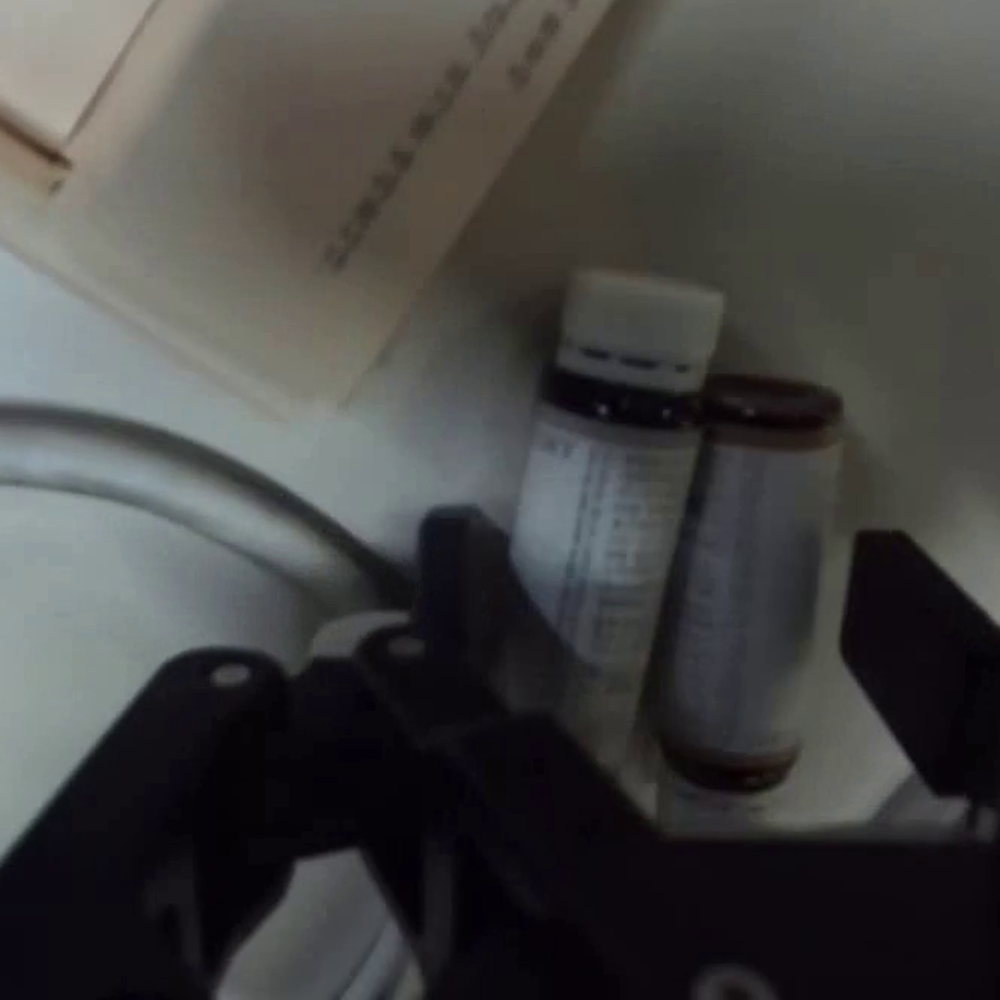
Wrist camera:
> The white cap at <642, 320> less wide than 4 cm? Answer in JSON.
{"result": true}
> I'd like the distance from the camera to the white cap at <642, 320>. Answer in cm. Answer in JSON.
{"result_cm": 15.2}
